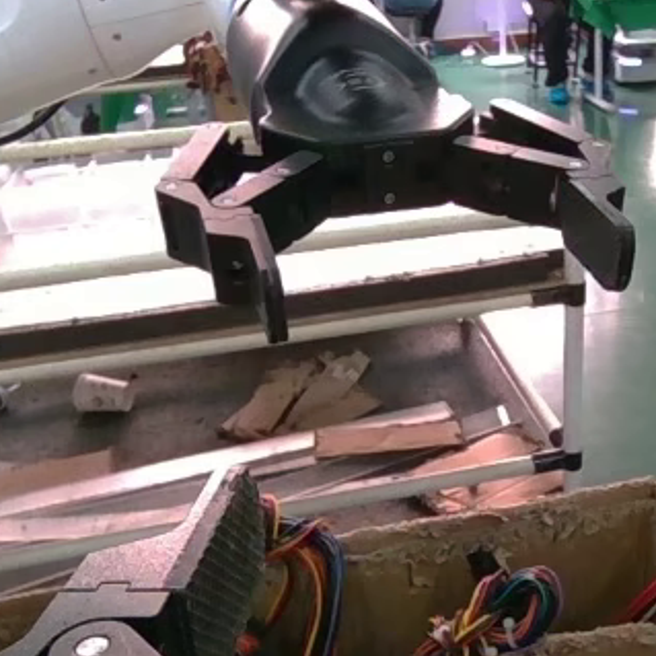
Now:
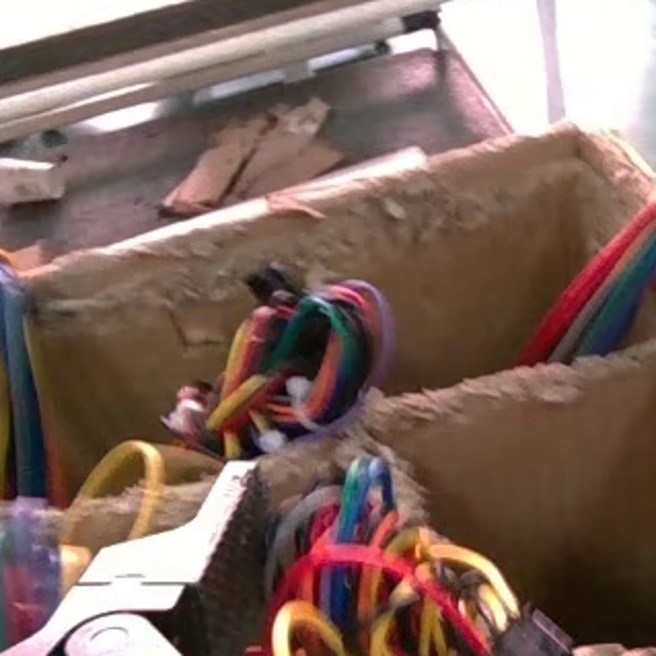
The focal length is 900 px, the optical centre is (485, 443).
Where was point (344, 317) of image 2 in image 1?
[543, 588]
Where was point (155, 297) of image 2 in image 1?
[403, 557]
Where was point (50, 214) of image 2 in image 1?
[118, 424]
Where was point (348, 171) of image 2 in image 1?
[385, 418]
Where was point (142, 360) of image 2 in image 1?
[384, 593]
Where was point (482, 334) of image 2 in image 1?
[584, 594]
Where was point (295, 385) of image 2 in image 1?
[507, 622]
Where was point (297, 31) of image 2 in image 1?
[383, 322]
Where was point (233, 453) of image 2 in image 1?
out of view
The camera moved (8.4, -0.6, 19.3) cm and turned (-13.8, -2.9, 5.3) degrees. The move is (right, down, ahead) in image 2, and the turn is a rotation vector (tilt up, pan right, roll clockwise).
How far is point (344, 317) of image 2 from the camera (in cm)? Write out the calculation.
Same point in image 1: (543, 588)
Lens distortion: small
With the camera's turn undone = (543, 588) rotated by (13.8, 2.9, -5.3) degrees = (591, 362)
Parallax in x = 591 − 344 = 247 px
Pixels from centre = 591 − 485 = 106 px
Depth = (focal length × move right − pixels from centre × move ahead) ÷ parallax = (900 × 8.4 − 106 × 19.3) ÷ 247 = (7560 − 2045.8) ÷ 247 = 5514.2 ÷ 247 = 22.3 cm
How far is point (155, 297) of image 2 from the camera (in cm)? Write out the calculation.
Same point in image 1: (403, 557)
Lens distortion: small
With the camera's turn undone = (403, 557) rotated by (13.8, 2.9, -5.3) degrees = (450, 344)
Parallax in x = 450 − 155 = 295 px
Pixels from centre = 450 − 485 = -35 px
Depth = (focal length × move right − pixels from centre × move ahead) ÷ parallax = (900 × 8.4 − (-35) × 19.3) ÷ 295 = (7560 − (-675.5)) ÷ 295 = 8235.5 ÷ 295 = 27.9 cm
